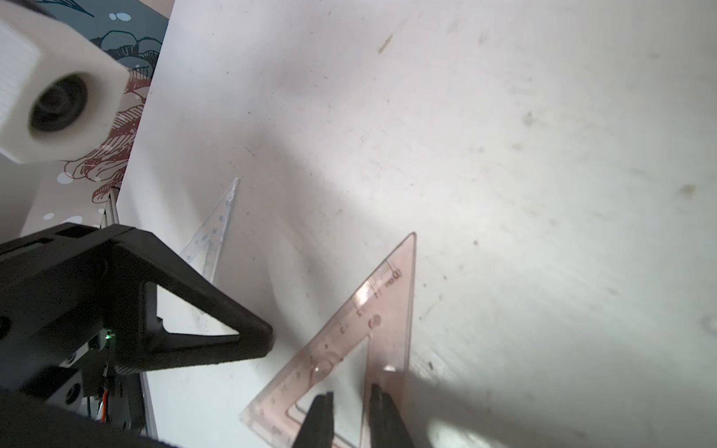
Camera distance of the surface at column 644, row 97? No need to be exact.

3 inches

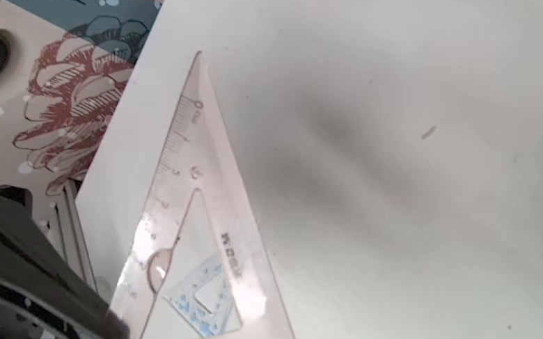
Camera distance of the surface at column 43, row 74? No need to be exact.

22 inches

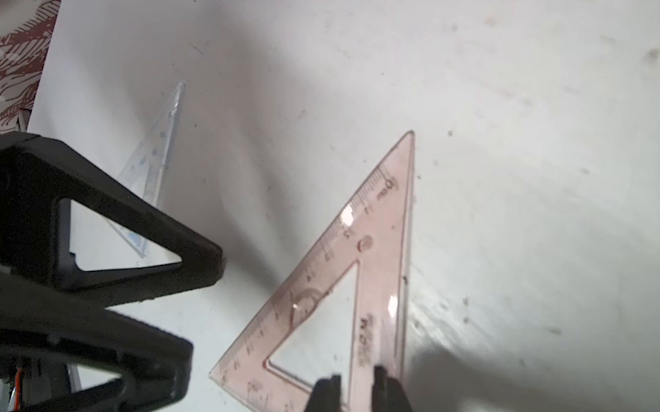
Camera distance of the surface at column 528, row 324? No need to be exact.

3 inches

